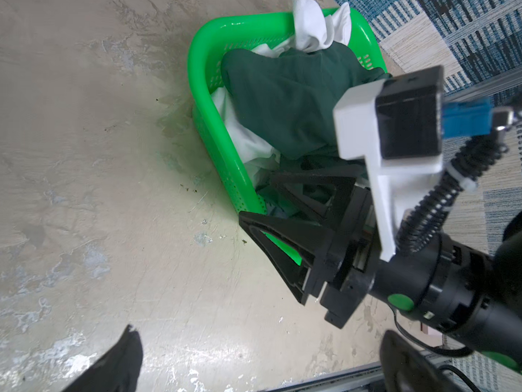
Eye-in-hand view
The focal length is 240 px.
Query: How far back from the lens is the green cloth at (287, 90)? Measure in centimetres. Round it.
Result: 26 centimeters.
Query: How far must the end effector travel sideways and vertically to aim directly at the green cloth at (287, 90)? Measure in centimetres. Round it.
Result: 3 centimeters right, 7 centimeters up.
